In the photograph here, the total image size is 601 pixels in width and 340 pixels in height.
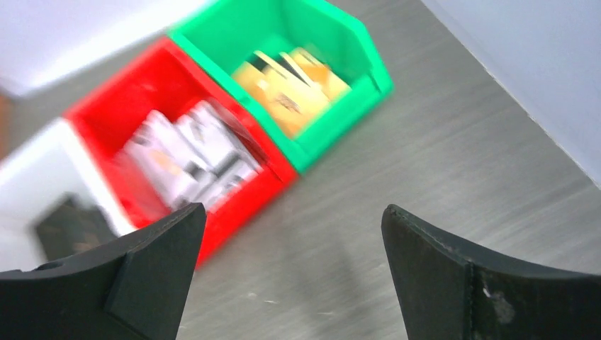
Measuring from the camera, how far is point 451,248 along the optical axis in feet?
0.291

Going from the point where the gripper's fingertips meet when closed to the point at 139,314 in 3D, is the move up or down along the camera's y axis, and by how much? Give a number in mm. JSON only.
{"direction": "down", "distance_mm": 23}

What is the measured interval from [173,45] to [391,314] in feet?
0.969

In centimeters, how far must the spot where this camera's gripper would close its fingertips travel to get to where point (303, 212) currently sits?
13.9

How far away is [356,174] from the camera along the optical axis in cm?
29.1

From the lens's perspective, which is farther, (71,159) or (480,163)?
(71,159)

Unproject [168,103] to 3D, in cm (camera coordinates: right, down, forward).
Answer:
(-13.4, -7.4, 31.9)

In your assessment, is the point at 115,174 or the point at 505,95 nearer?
the point at 115,174

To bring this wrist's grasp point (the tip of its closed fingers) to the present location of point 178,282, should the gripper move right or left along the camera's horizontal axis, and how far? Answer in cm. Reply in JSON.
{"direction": "left", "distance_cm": 4.3}

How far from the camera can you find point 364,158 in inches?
11.64

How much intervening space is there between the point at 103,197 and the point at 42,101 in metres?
0.297

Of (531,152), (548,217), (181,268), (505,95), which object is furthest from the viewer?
(505,95)

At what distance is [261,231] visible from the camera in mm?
288

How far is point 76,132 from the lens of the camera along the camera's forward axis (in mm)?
267

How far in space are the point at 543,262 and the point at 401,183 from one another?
0.397 ft

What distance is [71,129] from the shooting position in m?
0.276

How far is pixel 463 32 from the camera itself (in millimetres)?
329

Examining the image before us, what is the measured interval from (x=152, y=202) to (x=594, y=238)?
0.358 meters

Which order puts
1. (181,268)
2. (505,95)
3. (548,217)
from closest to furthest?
(181,268) < (548,217) < (505,95)

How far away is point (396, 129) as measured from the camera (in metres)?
0.301

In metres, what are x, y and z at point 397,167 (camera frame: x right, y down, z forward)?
(0.094, -0.006, 0.285)

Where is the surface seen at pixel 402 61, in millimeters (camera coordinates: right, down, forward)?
(115, -121, 330)

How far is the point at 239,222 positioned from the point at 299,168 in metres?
0.069

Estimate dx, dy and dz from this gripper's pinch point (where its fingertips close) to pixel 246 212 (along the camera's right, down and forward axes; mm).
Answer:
(-39, 14, 110)

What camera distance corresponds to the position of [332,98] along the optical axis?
31.0cm

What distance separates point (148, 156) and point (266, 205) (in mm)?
137
